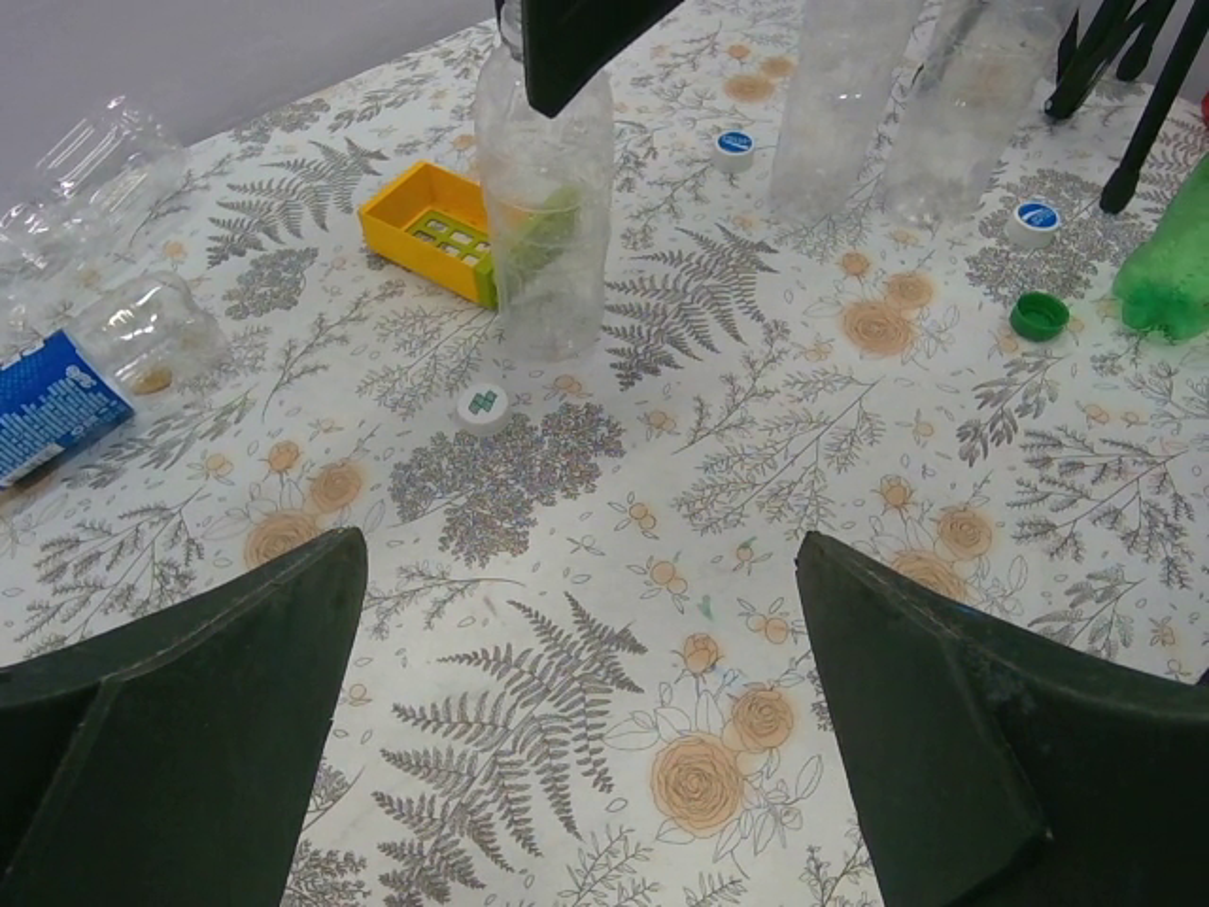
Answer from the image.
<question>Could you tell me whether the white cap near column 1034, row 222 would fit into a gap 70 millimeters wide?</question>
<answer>yes</answer>
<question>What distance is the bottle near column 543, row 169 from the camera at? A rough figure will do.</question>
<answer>approximately 332 millimeters</answer>
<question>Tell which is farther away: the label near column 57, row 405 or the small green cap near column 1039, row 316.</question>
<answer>the small green cap</answer>
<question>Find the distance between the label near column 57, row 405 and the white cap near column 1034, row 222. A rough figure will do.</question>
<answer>approximately 592 millimeters</answer>
